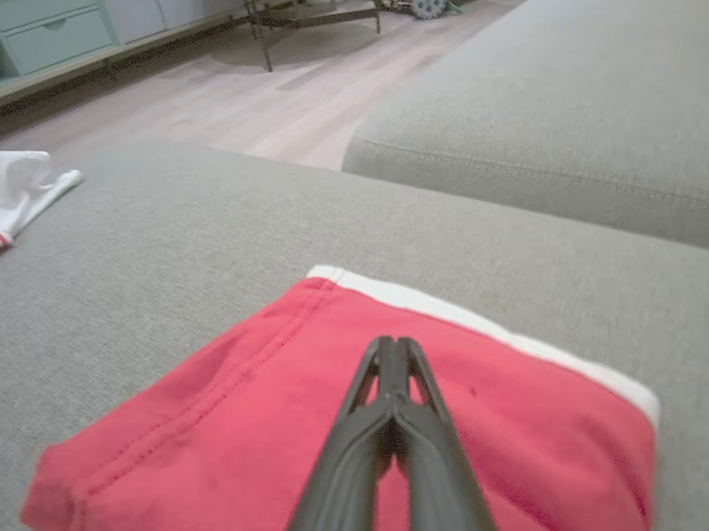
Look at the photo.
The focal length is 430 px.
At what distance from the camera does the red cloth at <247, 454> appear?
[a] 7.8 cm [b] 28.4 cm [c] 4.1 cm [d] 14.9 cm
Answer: d
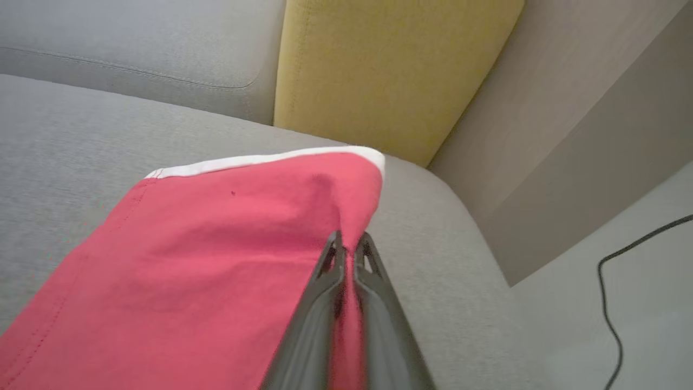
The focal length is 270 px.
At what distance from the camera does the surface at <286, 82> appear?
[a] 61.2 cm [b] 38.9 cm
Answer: b
